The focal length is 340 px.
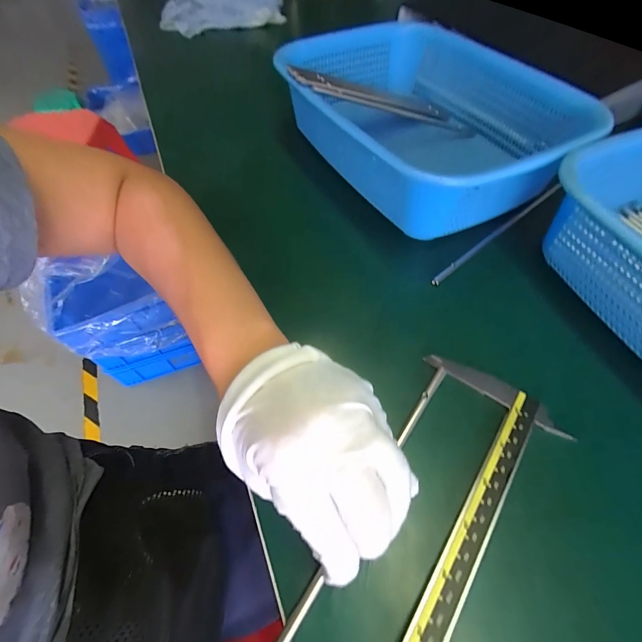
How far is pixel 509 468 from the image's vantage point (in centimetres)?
19.2

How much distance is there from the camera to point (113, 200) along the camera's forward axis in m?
0.232

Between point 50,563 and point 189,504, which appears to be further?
point 189,504

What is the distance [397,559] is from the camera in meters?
0.175

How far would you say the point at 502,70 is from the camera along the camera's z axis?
0.316 metres

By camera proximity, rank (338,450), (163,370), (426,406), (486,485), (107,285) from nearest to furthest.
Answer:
(338,450), (486,485), (426,406), (107,285), (163,370)

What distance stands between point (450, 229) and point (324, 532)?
0.246 m

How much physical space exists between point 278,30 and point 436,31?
0.286 meters

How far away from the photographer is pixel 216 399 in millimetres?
1026

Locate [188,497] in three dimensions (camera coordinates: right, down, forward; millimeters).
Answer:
(-125, 167, 321)

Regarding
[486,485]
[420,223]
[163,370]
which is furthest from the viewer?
[163,370]

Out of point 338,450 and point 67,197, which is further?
point 67,197

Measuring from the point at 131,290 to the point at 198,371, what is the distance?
11.81 inches

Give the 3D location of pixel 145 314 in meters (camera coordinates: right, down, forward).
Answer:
(-0.401, -0.016, 0.776)

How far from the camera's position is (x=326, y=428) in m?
0.144

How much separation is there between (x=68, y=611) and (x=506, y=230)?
0.436 metres

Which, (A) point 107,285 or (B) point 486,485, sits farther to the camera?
(A) point 107,285

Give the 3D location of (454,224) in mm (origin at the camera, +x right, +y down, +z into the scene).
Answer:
(111, -81, 283)

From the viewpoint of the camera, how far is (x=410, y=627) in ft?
0.508

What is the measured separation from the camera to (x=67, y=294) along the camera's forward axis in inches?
30.13

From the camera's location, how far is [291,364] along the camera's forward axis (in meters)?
0.179

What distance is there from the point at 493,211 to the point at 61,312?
2.785 feet

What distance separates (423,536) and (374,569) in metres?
0.031
